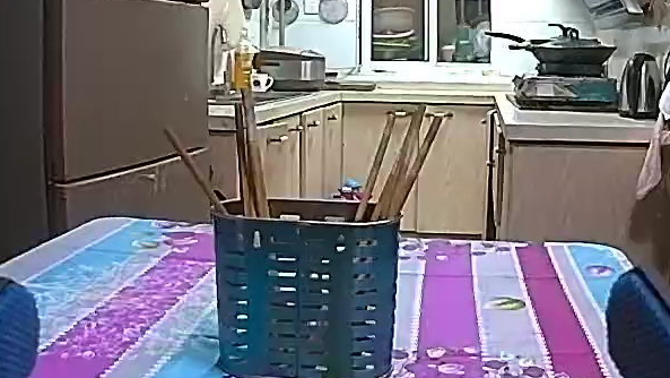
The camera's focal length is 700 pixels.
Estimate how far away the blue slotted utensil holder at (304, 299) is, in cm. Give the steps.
Real span ≈ 13.9 cm
Opposite edges: (217, 292), (393, 292)
Apparent span = 393 - 217 = 176 px
Depth = focal length * real span / apparent span = 700 * 13.9 / 176 = 55.3 cm
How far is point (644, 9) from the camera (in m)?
2.31
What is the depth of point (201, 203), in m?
1.63
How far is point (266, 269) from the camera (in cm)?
52.1
